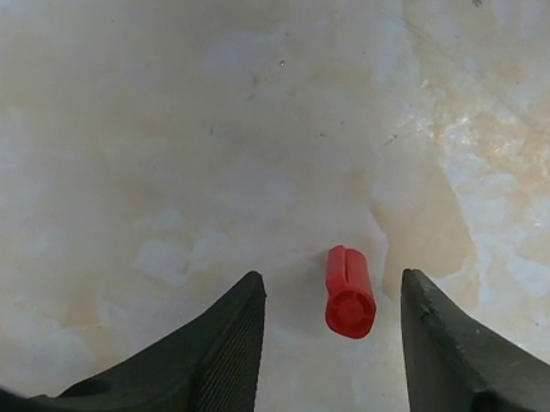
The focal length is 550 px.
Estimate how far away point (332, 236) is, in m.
0.168
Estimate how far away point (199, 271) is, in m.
0.171
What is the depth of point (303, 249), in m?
0.169
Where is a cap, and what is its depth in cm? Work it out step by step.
Position in the image: (352, 306)
Endpoints: (328, 292), (371, 292)
Apparent size = 371 − 328 = 43 px
Actual size ≈ 1.0 cm
Depth = focal length × actual size / apparent size = 550 × 1.0 / 43 = 12.8 cm
